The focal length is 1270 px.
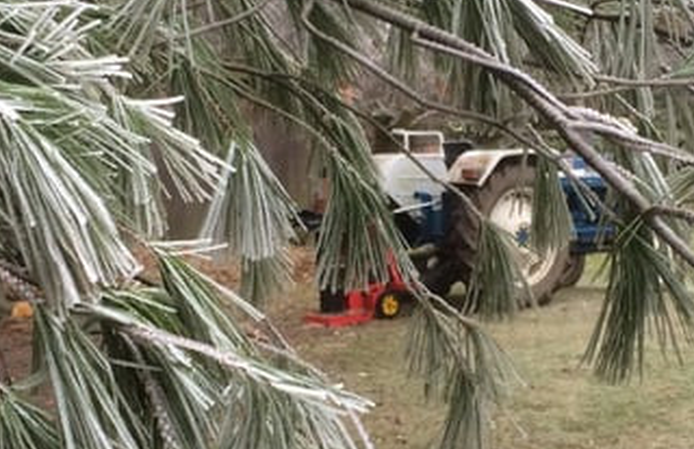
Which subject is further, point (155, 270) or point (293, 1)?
point (293, 1)

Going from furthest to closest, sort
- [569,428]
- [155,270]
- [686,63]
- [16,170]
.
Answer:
[569,428] > [686,63] > [155,270] > [16,170]

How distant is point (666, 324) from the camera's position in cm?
186

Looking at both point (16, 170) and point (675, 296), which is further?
point (675, 296)

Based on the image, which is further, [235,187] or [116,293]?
[235,187]

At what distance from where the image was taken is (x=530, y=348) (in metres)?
7.96

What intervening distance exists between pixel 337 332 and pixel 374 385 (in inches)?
51.6

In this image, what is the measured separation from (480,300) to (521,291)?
0.10m

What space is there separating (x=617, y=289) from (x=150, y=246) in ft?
2.82

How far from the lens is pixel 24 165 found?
995mm

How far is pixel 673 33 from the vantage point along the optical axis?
200cm

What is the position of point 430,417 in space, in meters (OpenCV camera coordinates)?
(0.44, 1.01, 6.66)

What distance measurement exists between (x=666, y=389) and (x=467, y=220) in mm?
1661

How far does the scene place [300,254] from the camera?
9.42 meters

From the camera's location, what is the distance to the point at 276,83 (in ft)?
8.10

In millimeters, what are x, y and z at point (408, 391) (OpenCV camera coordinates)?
(345, 927, 7040)

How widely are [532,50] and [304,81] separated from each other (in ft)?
2.33

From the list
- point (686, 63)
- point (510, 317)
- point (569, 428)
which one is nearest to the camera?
point (686, 63)

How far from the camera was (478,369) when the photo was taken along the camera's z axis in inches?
111

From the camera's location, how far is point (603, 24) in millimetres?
2195

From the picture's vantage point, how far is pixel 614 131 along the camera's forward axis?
144cm

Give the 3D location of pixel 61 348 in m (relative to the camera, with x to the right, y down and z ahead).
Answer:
(-0.24, 0.11, 1.11)

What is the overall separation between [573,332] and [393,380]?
171 centimetres
